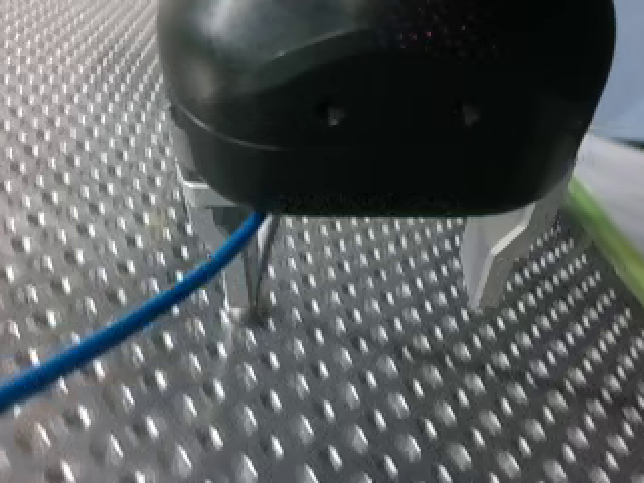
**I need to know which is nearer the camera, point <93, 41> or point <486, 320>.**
Point <486, 320>

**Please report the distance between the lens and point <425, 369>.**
25.6 cm

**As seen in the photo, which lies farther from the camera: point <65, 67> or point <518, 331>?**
Point <65, 67>

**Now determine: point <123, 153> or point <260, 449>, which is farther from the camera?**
Point <123, 153>

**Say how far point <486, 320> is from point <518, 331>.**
1.8 cm

